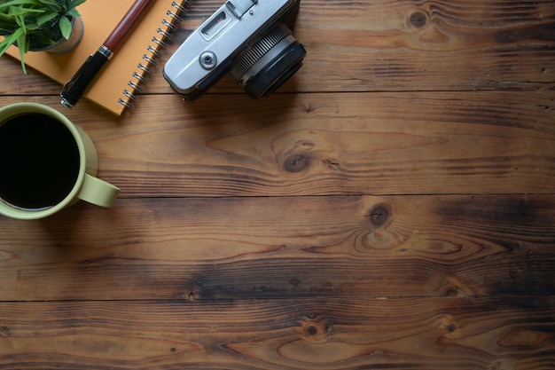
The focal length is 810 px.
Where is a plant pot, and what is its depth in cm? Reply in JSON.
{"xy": [62, 41], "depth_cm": 64.6}
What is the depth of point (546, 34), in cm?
69.5
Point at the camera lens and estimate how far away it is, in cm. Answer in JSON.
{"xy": [269, 62], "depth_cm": 64.4}
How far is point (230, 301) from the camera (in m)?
0.701
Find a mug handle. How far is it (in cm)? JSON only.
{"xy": [97, 192], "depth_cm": 62.4}
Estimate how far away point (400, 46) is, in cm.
69.2
